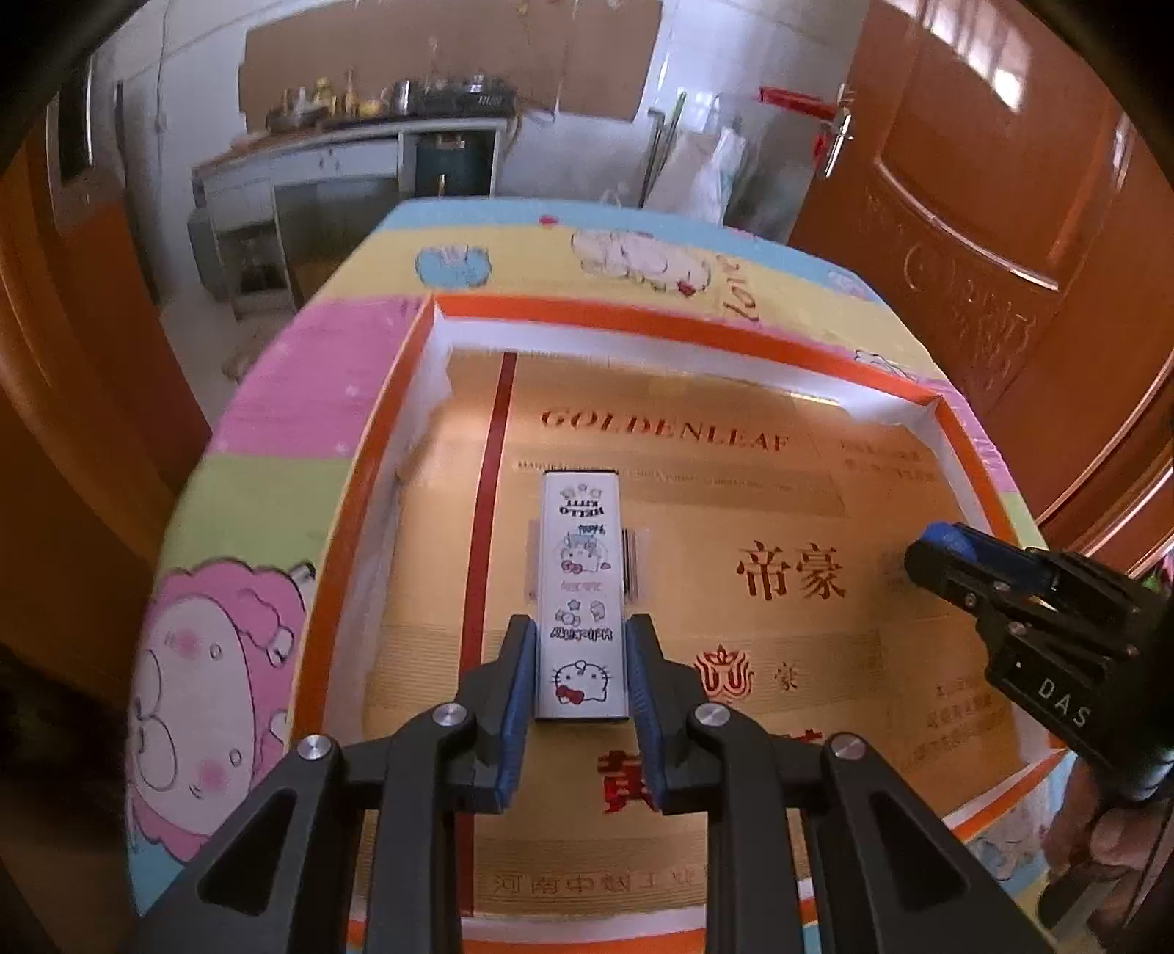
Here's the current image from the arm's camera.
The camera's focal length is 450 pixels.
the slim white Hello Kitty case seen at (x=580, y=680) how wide 24 mm
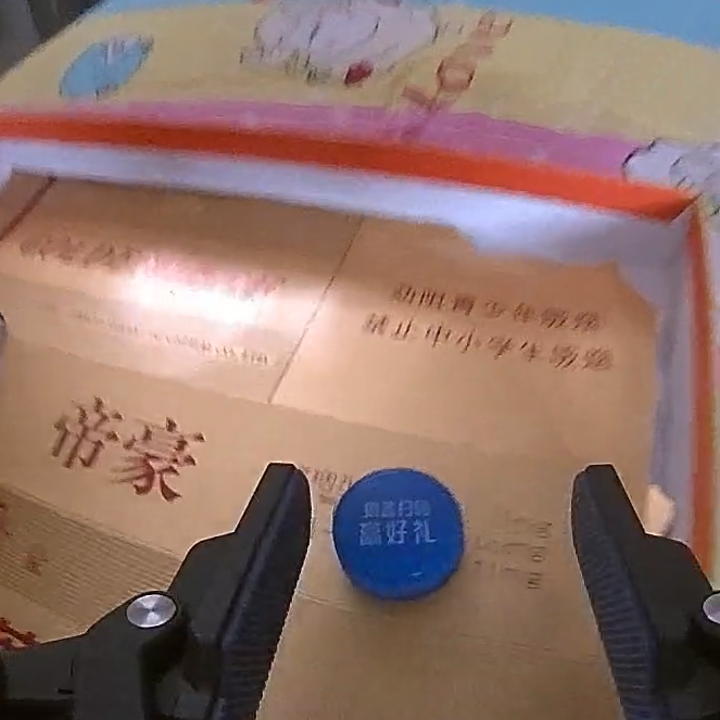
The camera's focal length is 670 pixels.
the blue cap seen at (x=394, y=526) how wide 29 mm
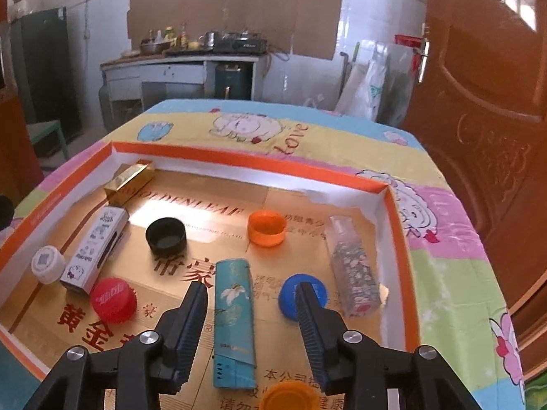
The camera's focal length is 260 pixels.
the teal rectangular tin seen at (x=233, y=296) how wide 21 mm
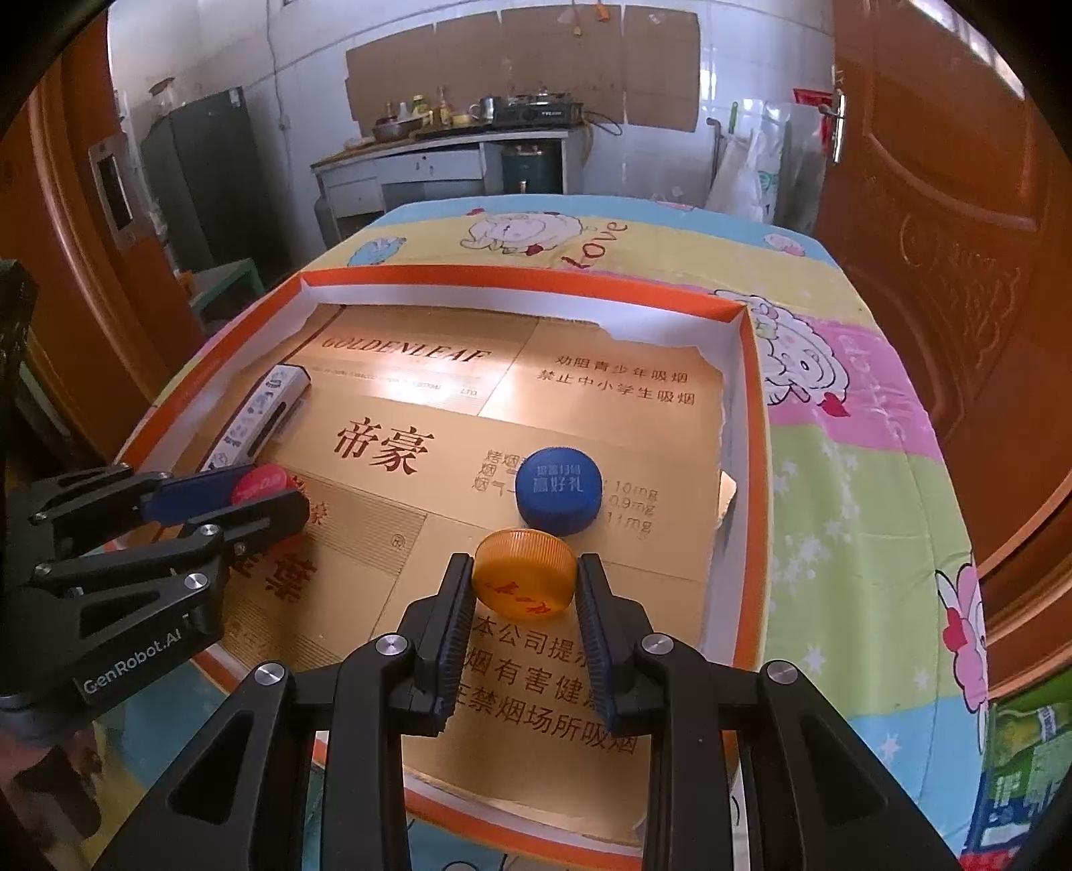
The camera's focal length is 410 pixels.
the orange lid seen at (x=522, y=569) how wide 28 mm
